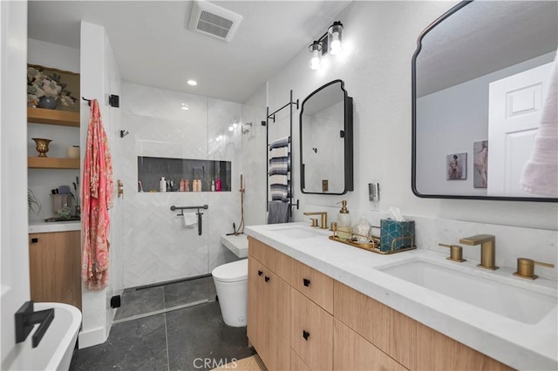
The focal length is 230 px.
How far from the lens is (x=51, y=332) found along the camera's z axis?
124 cm

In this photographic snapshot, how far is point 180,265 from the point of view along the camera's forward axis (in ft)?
10.00

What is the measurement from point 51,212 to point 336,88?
104 inches

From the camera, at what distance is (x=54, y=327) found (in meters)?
1.25

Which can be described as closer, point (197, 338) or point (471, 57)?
point (471, 57)

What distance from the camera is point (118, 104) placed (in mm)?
2186

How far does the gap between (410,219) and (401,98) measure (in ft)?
2.11

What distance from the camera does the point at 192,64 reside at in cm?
236

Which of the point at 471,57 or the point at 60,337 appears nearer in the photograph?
the point at 471,57

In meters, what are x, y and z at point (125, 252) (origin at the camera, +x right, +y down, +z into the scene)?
(-1.79, 0.79, 2.73)

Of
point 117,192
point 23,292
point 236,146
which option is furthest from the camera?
point 236,146

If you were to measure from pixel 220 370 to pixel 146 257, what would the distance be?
5.96 ft

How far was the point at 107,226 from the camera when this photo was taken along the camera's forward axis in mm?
1818

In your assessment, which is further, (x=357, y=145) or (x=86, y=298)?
(x=86, y=298)

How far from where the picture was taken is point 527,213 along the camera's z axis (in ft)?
2.72

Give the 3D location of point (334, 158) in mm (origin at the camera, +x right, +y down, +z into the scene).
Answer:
(403, -194, 1706)

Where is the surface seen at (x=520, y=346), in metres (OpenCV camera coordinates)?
(0.47, 0.31, 0.45)

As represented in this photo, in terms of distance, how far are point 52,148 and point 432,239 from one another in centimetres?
301

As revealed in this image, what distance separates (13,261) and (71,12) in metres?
2.06

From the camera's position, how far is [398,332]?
69cm

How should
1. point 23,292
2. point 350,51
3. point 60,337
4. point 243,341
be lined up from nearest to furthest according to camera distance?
point 23,292, point 60,337, point 350,51, point 243,341

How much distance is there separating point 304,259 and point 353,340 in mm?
361

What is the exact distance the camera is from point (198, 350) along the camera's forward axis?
176 centimetres
